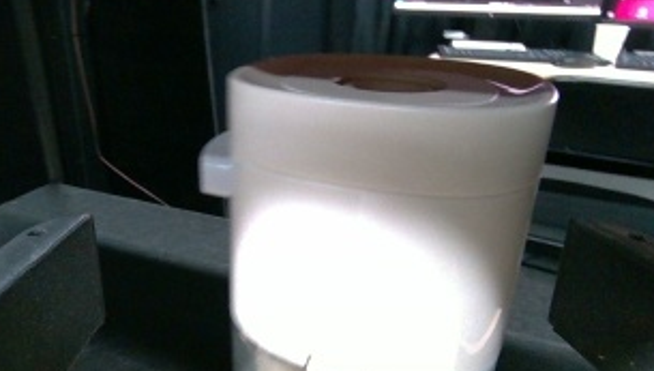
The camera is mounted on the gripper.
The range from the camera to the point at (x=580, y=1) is 1.47 meters.
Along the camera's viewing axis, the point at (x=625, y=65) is 1.29 meters out.
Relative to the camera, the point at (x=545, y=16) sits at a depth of 1.52 meters.
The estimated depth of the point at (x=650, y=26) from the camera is 1.43 meters.
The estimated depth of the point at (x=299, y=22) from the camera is 1.75 meters.
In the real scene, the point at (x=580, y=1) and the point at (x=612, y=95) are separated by 0.68 meters, point to point.
